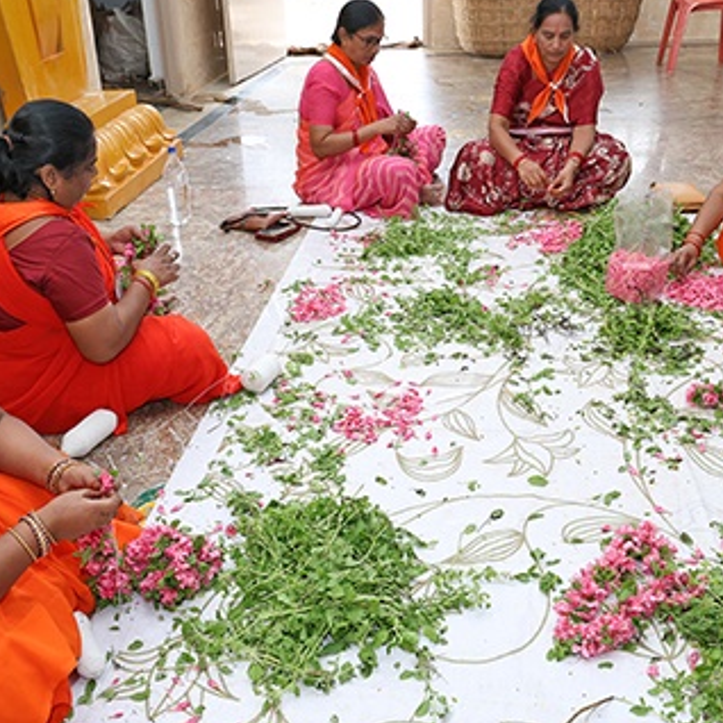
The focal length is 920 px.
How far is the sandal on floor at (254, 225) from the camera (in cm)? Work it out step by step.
Edges: (219, 224), (300, 225)
Actual span: about 39.1 cm
Span in the image = sqrt((300 - 219)^2 + (225 - 224)^2) = 81 px
Depth = focal length * actual span / span in the image = 920 * 39.1 / 81 = 444.1 cm
